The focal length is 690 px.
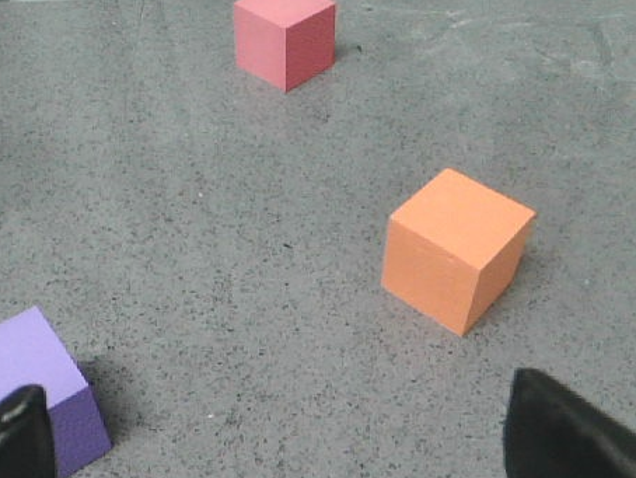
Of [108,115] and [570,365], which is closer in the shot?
[570,365]

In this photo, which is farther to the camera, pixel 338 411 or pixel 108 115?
pixel 108 115

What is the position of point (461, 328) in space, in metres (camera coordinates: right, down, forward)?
(0.083, 0.052, 0.409)

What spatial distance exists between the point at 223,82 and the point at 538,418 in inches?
20.72

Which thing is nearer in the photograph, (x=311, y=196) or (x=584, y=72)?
(x=311, y=196)

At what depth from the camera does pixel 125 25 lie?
653 millimetres

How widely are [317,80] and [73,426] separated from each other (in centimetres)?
37.6

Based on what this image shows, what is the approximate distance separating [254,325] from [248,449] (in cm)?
8.0

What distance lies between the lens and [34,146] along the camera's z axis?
52.3 centimetres

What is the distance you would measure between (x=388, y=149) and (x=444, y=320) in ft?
0.558

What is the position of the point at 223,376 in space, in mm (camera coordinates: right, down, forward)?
(-53, 78, 387)

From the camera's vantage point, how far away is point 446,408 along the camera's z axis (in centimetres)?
38.0

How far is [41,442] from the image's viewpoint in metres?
0.107

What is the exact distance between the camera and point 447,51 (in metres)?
0.638

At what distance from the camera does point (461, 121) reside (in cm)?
56.5

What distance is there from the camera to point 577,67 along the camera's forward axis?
623mm

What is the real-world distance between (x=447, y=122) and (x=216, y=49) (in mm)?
222

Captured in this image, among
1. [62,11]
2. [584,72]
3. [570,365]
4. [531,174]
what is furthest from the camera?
[62,11]

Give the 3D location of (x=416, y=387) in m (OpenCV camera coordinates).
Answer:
(0.055, 0.083, 0.388)

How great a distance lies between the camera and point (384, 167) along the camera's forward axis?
521 mm

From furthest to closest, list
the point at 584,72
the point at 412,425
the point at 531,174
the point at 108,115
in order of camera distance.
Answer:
the point at 584,72
the point at 108,115
the point at 531,174
the point at 412,425

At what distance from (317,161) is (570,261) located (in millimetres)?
190

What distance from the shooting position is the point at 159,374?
1.267 ft
